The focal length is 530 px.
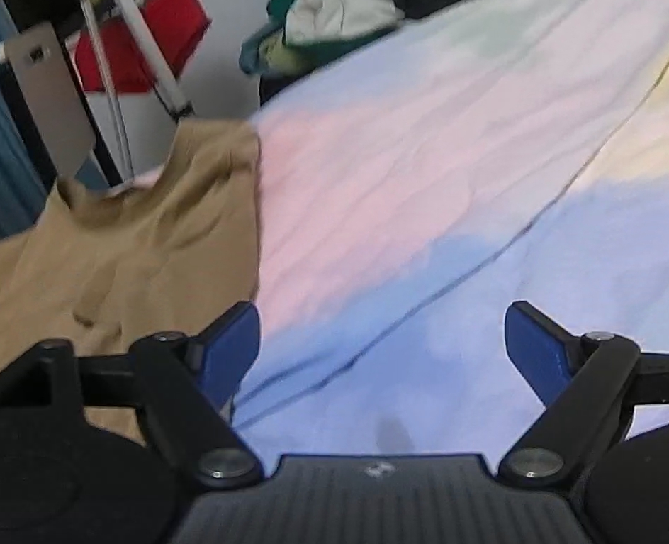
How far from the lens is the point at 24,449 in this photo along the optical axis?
5.8 centimetres

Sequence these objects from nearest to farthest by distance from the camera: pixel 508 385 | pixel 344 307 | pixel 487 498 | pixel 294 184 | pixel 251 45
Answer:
pixel 487 498, pixel 508 385, pixel 344 307, pixel 294 184, pixel 251 45

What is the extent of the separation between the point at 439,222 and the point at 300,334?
114mm

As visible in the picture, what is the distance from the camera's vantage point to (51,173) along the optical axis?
3.414ft

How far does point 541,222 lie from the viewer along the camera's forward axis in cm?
29.6

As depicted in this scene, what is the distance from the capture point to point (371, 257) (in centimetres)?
33.5

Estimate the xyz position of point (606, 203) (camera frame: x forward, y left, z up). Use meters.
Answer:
(0.282, -0.161, 0.037)

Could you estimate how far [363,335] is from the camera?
0.944 ft

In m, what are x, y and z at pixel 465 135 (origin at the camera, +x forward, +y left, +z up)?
(0.396, -0.103, 0.107)

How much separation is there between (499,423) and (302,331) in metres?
0.132

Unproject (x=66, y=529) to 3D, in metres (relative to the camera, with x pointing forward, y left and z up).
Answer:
(0.049, 0.030, -0.030)

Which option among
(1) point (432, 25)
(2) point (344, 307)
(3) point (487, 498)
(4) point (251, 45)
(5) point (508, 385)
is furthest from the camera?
(4) point (251, 45)

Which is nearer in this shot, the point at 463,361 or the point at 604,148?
the point at 463,361

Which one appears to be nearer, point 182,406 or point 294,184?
point 182,406

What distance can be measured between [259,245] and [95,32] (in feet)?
3.283

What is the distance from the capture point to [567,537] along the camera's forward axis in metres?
0.048

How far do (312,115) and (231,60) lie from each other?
128.4 cm

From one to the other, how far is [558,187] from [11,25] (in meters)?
2.102

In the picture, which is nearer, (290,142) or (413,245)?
(413,245)

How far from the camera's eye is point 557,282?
10.17 inches

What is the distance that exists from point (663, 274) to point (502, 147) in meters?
0.174

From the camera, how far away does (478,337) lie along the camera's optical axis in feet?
0.844

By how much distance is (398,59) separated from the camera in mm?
540
